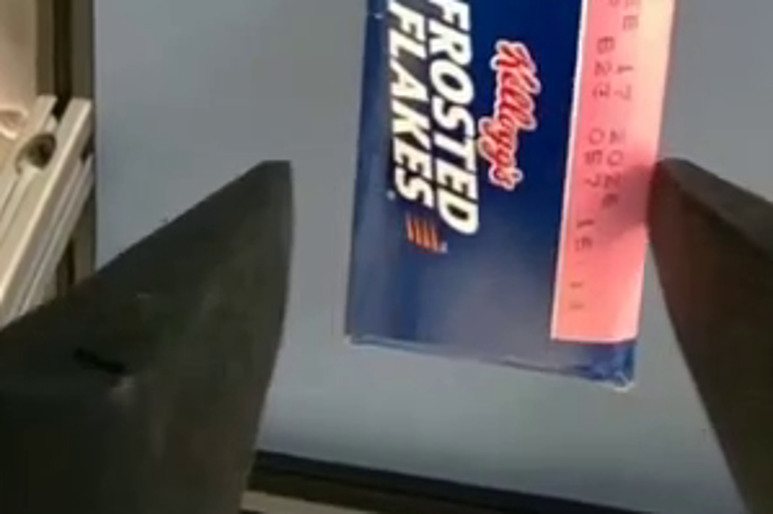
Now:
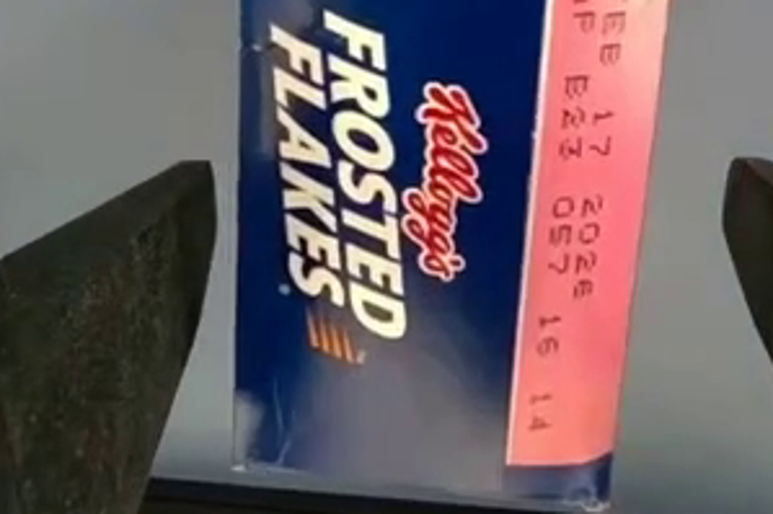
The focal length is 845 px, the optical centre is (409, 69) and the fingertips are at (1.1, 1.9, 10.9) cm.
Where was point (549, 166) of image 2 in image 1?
[585, 104]
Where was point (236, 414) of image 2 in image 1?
[350, 298]
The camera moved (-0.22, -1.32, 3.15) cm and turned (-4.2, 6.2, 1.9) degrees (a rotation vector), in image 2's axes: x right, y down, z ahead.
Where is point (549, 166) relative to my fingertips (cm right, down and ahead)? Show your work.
In image 1: (585, 104)
Lens distortion: small
With the camera's turn undone = (585, 104) rotated by (4.2, -6.2, -1.9) degrees = (491, 38)
Shift in y = 38 - 166 = -128 px
Pixels from centre = 38 - 69 = -31 px
Depth = (focal length × move down - pixels from centre × move ahead) / shift = (845 × (-1.32) - (-31) × 3.15) / (-128) = (-1115.4 - (-97.65)) / (-128) = -1017.75 / (-128) = 8.0 cm
Right of the camera = (x - centre x) × depth / focal length = (549 - 409) × 8.0 / 845 = 1.3 cm
Down from the camera = (y - centre y) × depth / focal length = (166 - 69) × 8.0 / 845 = 0.9 cm
Offset = (right, down, depth) - fingertips = (1.3, 0.9, 8.0) - (1.1, 1.9, 10.9) = (0.2, -1.0, -2.9) cm
Between the fingers? no
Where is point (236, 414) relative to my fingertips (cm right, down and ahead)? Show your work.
In image 1: (350, 298)
Lens distortion: small
With the camera's turn undone = (350, 298) rotated by (4.2, -6.2, -1.9) degrees = (265, 238)
Shift in y = 238 - 414 = -176 px
Pixels from centre = 238 - 69 = 169 px
Depth = (focal length × move down - pixels from centre × move ahead) / shift = (845 × (-1.32) - 169 × 3.15) / (-176) = (-1115.4 - 532.35) / (-176) = -1647.75 / (-176) = 9.4 cm
Right of the camera = (x - centre x) × depth / focal length = (236 - 409) × 9.4 / 845 = -1.9 cm
Down from the camera = (y - centre y) × depth / focal length = (414 - 69) × 9.4 / 845 = 3.8 cm
Offset = (right, down, depth) - fingertips = (-1.9, 3.8, 9.4) - (1.1, 1.9, 10.9) = (-3.0, 1.9, -1.5) cm
Between the fingers? maybe
